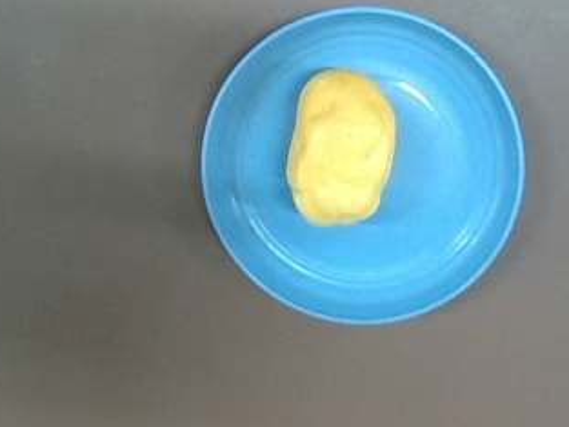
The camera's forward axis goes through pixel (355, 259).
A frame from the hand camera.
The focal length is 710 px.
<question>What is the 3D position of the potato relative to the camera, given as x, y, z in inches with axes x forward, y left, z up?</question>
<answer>(16.0, 0.3, 2.5)</answer>
